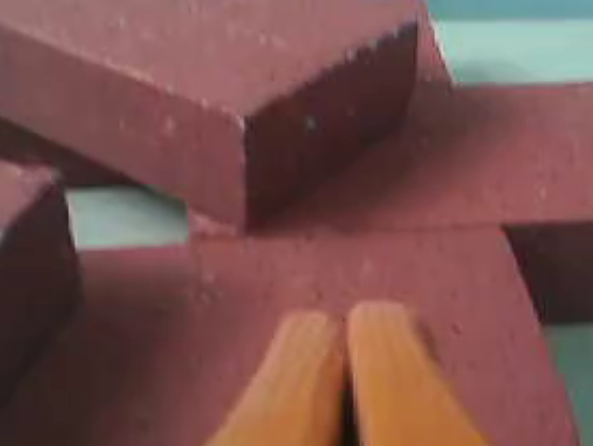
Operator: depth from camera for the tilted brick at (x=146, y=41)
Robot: Roughly 0.430 m.
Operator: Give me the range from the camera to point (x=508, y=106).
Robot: Roughly 0.482 m.
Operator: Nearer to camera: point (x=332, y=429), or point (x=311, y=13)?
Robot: Point (x=332, y=429).
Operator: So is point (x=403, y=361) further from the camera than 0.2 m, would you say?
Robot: No.
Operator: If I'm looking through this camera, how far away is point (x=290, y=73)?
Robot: Roughly 0.405 m.
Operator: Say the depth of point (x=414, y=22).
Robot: Roughly 0.453 m.
